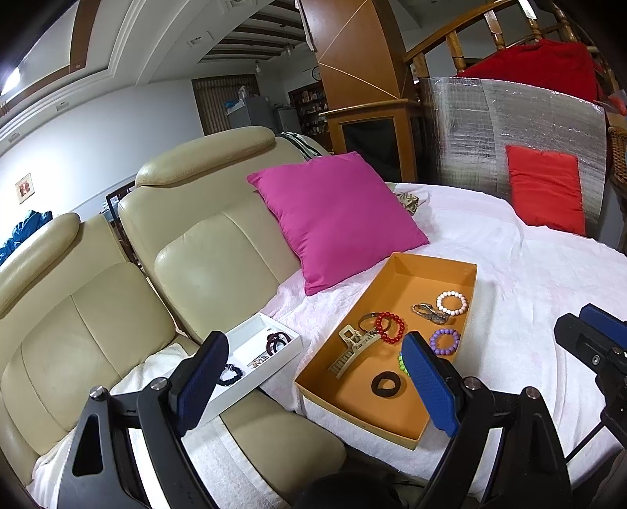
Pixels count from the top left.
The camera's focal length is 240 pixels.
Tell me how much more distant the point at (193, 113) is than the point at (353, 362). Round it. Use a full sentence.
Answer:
The point at (193, 113) sits deeper in the scene than the point at (353, 362), by 10 feet.
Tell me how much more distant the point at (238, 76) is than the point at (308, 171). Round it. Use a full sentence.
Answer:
The point at (238, 76) sits deeper in the scene than the point at (308, 171), by 10 feet.
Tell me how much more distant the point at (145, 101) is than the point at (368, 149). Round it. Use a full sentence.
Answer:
The point at (145, 101) sits deeper in the scene than the point at (368, 149), by 5 feet.
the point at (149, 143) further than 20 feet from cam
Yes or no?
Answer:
No
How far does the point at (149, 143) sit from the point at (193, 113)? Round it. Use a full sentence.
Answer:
Going straight from the point at (193, 113) to the point at (149, 143) covers 3 feet.
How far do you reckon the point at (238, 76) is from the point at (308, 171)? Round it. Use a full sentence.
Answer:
The point at (238, 76) and the point at (308, 171) sit about 17 feet from each other.
